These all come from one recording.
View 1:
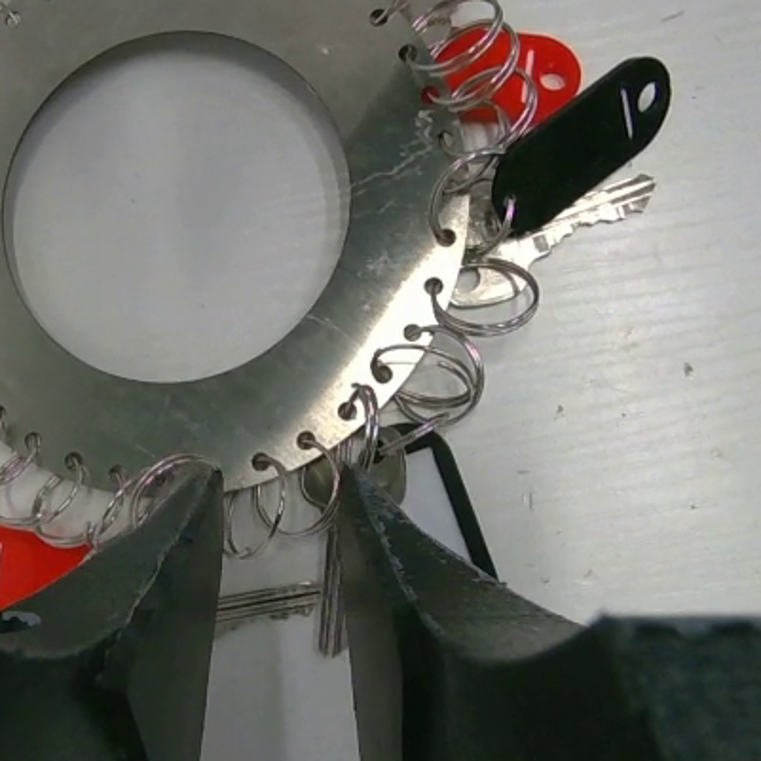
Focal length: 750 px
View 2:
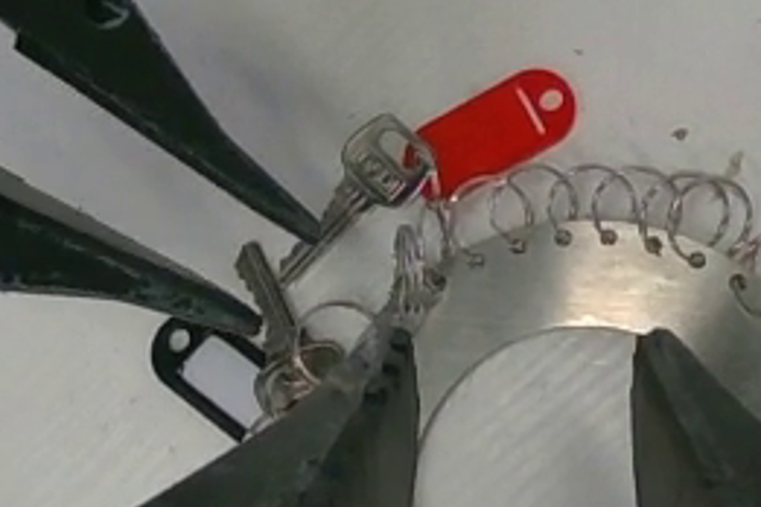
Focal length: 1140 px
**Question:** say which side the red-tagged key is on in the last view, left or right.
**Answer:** right

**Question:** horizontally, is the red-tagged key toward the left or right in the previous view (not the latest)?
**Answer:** right

